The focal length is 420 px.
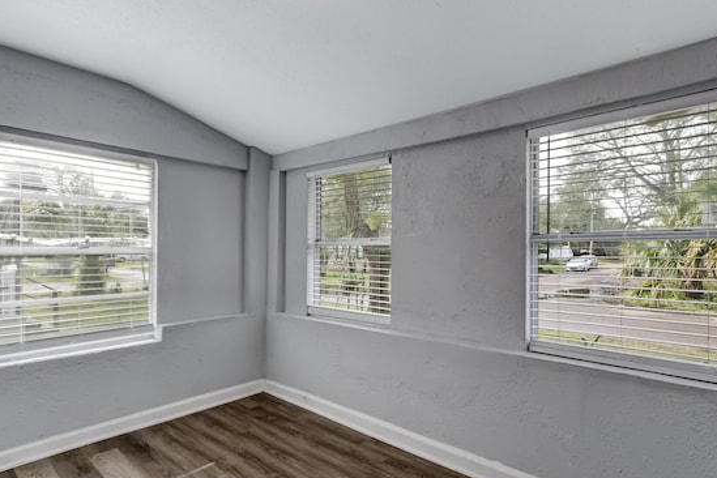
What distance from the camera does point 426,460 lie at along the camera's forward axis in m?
2.65

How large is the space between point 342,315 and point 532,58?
2331mm

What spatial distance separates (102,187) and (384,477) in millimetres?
2816

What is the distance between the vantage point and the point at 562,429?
2.15 metres

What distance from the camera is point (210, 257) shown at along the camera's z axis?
12.2ft

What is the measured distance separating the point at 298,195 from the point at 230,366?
1.65 m

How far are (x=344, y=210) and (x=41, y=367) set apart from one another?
7.67 feet

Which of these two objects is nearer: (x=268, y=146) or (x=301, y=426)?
(x=301, y=426)

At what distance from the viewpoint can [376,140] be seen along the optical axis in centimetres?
312

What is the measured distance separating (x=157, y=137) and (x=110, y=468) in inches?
90.7

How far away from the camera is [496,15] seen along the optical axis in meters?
1.85

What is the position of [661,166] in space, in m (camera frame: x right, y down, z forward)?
(1.46, -0.35, 1.97)

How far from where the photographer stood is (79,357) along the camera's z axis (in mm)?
2902

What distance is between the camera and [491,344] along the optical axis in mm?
2493

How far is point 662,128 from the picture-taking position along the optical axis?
1975 mm

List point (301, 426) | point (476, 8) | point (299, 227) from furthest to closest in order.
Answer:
point (299, 227), point (301, 426), point (476, 8)

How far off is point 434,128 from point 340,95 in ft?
2.16

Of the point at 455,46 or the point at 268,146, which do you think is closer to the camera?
the point at 455,46

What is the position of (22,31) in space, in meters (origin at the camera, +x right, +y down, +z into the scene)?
(-1.93, -1.19, 2.48)

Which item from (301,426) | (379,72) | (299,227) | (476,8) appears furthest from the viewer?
(299,227)

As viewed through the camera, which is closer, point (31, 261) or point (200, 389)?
point (31, 261)

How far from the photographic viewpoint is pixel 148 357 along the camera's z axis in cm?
323

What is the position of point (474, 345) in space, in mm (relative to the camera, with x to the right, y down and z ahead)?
(721, 659, 2546)
